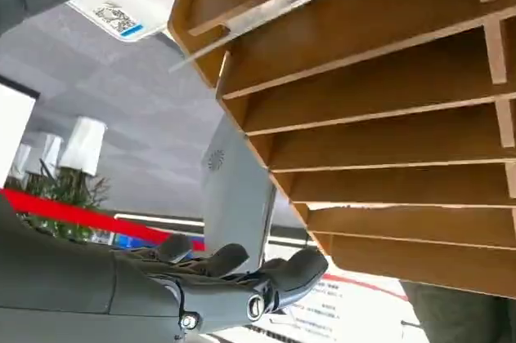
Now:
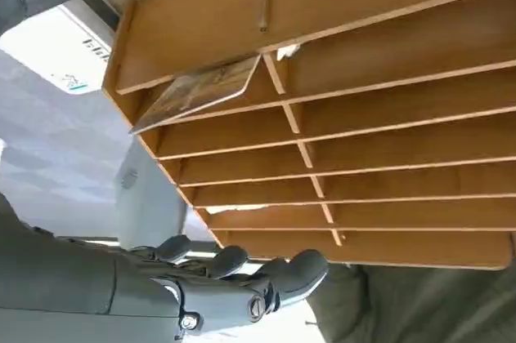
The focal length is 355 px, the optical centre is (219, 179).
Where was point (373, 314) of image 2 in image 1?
[513, 341]
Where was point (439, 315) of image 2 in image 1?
out of view
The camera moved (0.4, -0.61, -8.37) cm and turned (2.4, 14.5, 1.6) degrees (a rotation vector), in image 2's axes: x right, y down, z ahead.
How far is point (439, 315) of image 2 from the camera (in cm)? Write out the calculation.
Same point in image 1: out of view, so can't triangulate
Estimated depth ≈ 67.7 cm
